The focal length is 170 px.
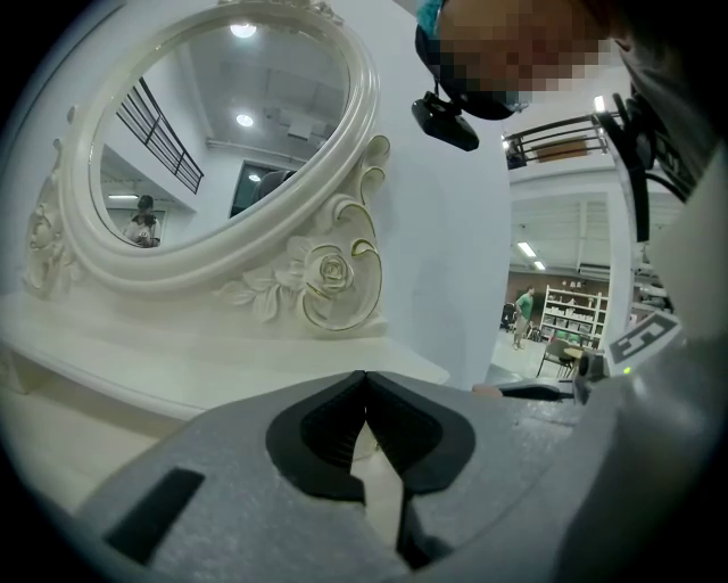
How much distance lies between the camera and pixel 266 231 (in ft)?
0.563

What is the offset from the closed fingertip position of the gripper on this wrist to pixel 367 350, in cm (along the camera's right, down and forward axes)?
(-0.4, 3.2, 12.0)

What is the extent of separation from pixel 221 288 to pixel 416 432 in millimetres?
227

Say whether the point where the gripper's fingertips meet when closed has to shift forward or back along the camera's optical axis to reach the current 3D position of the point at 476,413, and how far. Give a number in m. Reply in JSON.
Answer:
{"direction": "back", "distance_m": 0.058}

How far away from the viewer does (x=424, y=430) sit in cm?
5.7

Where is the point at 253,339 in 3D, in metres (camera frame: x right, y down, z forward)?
(-0.141, 0.065, 0.190)

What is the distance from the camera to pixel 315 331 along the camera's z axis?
225 millimetres

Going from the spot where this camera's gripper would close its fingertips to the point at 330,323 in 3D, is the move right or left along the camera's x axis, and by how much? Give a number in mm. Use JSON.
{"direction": "left", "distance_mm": 56}

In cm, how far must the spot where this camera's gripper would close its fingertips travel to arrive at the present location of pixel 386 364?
8.9

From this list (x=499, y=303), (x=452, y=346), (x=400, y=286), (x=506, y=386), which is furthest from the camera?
(x=499, y=303)

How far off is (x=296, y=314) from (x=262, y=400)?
155 mm

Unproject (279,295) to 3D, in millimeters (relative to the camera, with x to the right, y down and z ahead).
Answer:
(-106, 8, 199)

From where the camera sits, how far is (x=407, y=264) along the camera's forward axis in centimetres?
33.1

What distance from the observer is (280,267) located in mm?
197

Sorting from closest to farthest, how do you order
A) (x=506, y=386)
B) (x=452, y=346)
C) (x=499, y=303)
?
(x=506, y=386) → (x=452, y=346) → (x=499, y=303)

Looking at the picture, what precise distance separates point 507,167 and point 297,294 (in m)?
1.085

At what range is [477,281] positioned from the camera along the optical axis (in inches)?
18.97

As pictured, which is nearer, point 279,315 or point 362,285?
point 279,315

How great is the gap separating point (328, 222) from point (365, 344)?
179 mm

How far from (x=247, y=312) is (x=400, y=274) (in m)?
0.261

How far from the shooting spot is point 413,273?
34.2 centimetres

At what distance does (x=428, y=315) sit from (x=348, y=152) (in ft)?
1.155

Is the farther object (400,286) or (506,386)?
(400,286)

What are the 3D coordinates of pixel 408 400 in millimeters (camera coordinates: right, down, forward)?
(20, 51, 69)

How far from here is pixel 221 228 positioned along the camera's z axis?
0.147 metres

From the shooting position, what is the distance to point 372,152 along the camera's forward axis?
0.723 ft

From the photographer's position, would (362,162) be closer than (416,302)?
Yes
